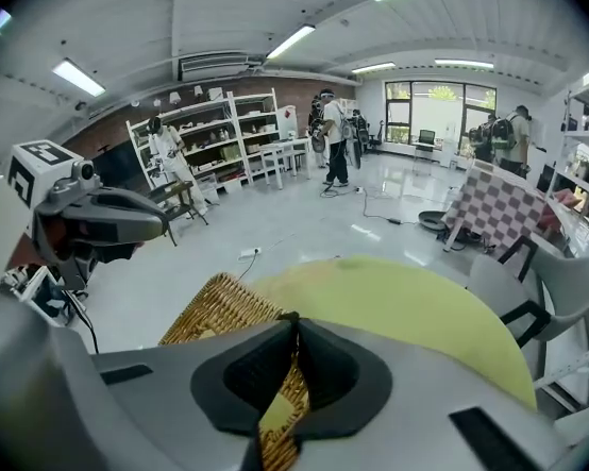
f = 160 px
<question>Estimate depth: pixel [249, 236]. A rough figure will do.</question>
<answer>1.77 metres</answer>
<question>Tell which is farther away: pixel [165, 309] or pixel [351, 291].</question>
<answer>Pixel [165, 309]</answer>
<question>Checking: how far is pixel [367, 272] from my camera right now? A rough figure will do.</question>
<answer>0.29 metres</answer>
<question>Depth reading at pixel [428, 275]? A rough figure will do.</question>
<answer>0.25 metres</answer>
